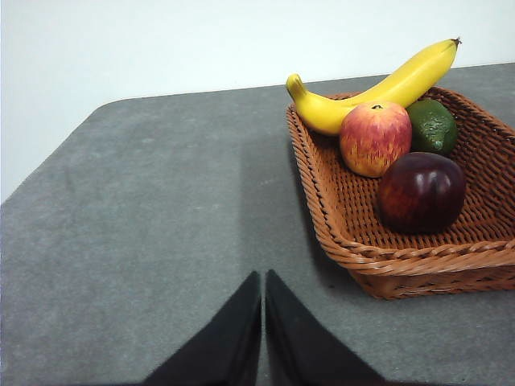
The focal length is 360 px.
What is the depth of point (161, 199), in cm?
39.2
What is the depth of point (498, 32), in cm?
69.4
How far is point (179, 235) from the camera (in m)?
0.338
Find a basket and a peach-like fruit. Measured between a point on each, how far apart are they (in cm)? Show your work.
Basket: at (418, 257), depth ~ 20.7 cm
Peach-like fruit: at (376, 137), depth ~ 34.1 cm
Offset in the image plane ~ 9.1 cm
Depth offset = 34.1 - 20.7 = 13.4 cm
Distance = sqrt(offset in the image plane**2 + depth offset**2) = sqrt(9.1**2 + 13.4**2) = 16.2 cm
